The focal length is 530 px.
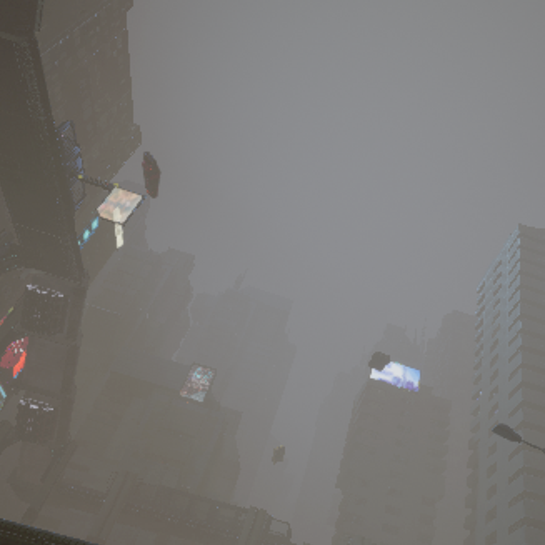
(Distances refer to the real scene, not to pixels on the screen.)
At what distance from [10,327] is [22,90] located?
2785 centimetres

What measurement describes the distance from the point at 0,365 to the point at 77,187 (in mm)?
24984

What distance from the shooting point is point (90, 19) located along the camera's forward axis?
6688 cm

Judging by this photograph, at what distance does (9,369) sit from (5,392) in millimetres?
3519

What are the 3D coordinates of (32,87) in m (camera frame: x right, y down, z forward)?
(-15.88, -12.51, 41.25)

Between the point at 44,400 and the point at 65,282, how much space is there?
1524 cm

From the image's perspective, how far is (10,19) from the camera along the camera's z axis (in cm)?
3828

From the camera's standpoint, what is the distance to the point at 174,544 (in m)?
76.5

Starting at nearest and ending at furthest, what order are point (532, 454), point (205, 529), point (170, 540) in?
point (532, 454) < point (205, 529) < point (170, 540)

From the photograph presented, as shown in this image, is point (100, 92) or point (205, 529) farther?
point (100, 92)

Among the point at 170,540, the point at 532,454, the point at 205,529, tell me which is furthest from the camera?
the point at 170,540

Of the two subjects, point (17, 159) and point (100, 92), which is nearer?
point (17, 159)

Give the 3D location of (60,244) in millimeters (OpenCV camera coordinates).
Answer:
(-18371, -2270, 52636)

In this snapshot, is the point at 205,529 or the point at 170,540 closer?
the point at 205,529

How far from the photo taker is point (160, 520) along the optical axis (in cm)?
6736

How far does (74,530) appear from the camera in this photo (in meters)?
79.4

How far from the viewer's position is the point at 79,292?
57884mm

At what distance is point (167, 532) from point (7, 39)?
57.6 meters

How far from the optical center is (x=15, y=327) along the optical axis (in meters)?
59.6

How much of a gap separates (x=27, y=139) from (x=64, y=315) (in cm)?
1987

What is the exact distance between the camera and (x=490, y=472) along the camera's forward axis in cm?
6619

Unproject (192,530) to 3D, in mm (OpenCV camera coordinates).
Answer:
(-9338, 32221, 66831)

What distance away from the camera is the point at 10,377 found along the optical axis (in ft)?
248
